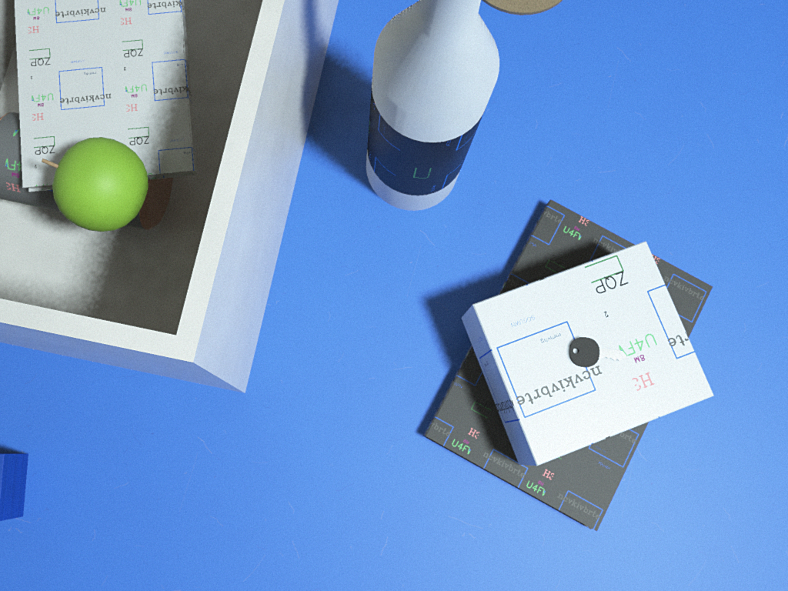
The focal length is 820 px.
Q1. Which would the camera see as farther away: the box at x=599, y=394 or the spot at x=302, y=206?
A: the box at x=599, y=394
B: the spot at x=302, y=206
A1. B: the spot at x=302, y=206

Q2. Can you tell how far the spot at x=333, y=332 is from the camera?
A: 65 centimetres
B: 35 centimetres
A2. A: 65 centimetres

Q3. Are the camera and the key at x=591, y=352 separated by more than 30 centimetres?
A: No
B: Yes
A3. B: Yes

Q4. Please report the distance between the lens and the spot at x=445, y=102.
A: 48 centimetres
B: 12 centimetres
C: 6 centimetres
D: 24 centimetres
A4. A: 48 centimetres

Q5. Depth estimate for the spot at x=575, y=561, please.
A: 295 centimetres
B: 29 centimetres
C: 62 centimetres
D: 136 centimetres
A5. C: 62 centimetres

